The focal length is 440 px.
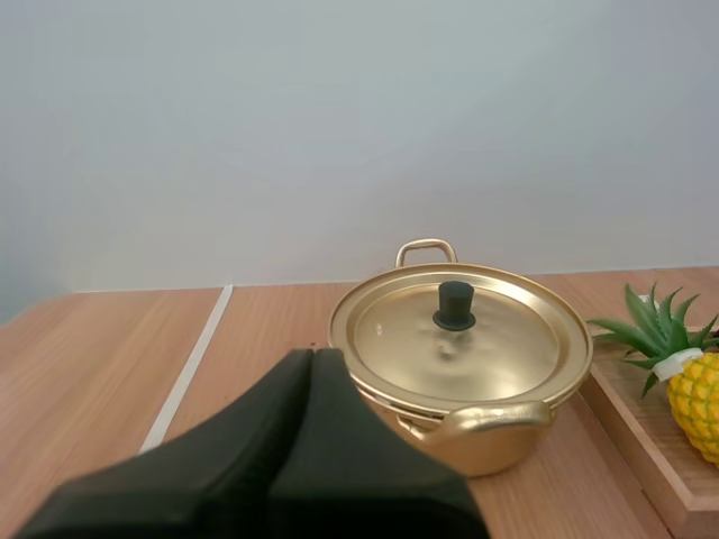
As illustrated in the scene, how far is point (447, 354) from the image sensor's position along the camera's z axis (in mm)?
265

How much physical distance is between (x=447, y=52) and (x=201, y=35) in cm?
22.4

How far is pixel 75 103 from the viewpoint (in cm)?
41.1

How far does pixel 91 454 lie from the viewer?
29.3 cm

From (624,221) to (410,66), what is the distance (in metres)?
0.289

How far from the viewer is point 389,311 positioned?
1.029 ft

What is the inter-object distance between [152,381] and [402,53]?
1.191ft

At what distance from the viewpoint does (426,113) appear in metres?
0.425

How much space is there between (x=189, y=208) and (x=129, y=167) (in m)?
0.068

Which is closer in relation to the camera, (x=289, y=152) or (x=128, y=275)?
(x=289, y=152)

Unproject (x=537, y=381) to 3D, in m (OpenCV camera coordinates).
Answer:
(0.097, 0.064, 0.248)

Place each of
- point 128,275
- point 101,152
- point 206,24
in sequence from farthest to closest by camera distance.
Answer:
point 128,275, point 101,152, point 206,24

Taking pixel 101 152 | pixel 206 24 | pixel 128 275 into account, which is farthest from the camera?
pixel 128 275

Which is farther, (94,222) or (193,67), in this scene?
(94,222)

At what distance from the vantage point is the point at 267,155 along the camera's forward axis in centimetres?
43.8

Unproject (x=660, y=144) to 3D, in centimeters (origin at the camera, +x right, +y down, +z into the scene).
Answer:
(30.1, -12.8, 44.4)

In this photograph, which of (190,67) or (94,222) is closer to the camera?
(190,67)

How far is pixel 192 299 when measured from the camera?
0.481 m

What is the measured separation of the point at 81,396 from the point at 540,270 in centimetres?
46.8

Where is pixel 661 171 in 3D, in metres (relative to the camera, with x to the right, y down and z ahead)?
(0.310, -0.103, 0.456)

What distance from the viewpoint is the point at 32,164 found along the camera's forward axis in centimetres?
43.4

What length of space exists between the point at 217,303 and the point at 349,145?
0.219 m

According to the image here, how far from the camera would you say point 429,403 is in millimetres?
230
